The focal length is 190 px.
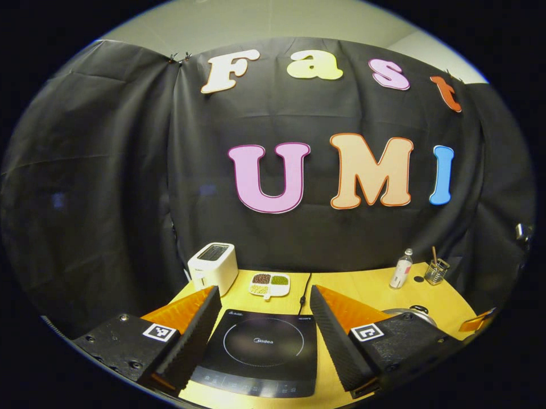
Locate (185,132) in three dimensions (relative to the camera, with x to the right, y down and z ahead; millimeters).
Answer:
(-403, -382, 713)

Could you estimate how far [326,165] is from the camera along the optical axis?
1.998ft

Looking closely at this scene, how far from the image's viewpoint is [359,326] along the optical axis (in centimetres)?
6.7

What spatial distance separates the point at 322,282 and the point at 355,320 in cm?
62.8

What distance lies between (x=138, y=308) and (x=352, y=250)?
0.979m

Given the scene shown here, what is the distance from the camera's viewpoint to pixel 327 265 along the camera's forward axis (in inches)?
27.52

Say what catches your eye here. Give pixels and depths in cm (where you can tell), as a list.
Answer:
- tabletop (356, 287): 57.0 cm
- induction cooktop (259, 352)

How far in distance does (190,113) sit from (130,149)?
1.095 ft

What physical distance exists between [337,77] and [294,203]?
2.013 feet

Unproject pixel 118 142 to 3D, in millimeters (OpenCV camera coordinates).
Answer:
(-592, -280, 472)

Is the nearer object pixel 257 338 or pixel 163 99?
pixel 257 338

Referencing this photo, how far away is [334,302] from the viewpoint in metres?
0.108

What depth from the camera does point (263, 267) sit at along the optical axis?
0.747 meters

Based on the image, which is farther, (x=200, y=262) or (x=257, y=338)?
(x=200, y=262)

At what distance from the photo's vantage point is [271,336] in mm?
332

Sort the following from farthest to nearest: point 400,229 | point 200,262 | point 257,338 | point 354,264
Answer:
point 354,264, point 400,229, point 200,262, point 257,338

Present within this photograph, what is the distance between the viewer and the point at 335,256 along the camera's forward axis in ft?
2.246

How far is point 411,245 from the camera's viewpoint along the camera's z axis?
2.045 feet
